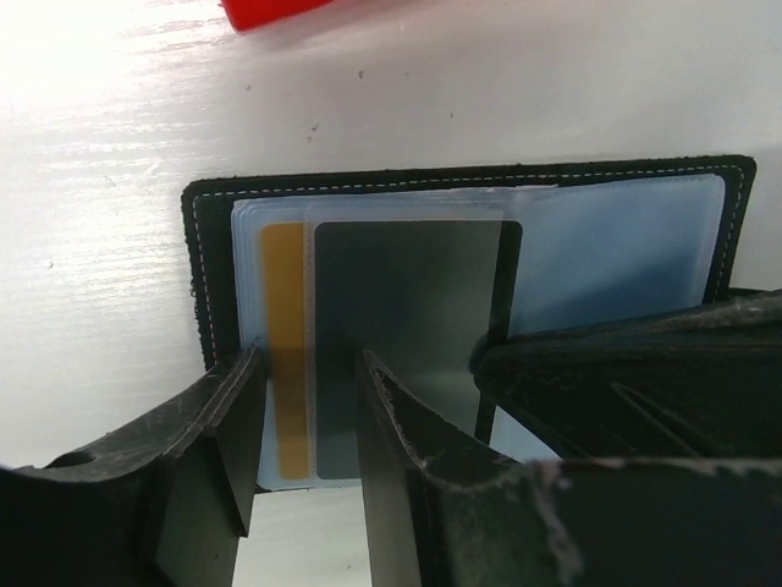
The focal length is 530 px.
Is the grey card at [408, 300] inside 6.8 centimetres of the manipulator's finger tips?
Yes.
